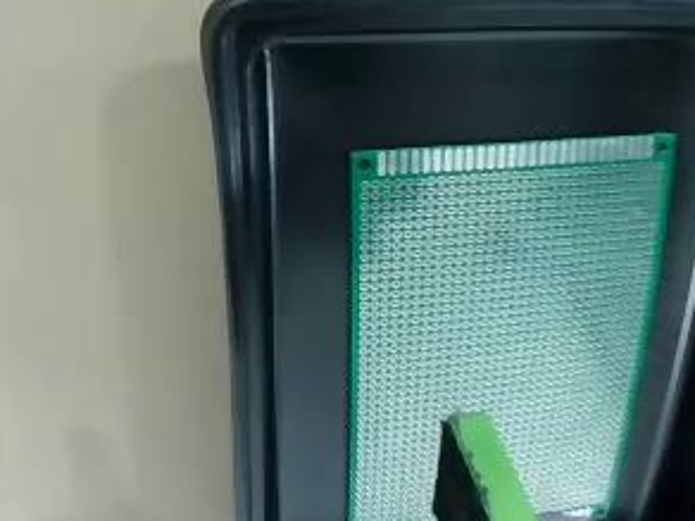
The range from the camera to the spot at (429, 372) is 0.214 m.
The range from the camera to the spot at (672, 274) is 0.214 m.
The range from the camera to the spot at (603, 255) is 0.208 m.
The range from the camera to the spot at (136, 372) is 0.203 m.
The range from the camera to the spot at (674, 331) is 0.222 m.
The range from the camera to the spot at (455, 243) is 0.200 m.
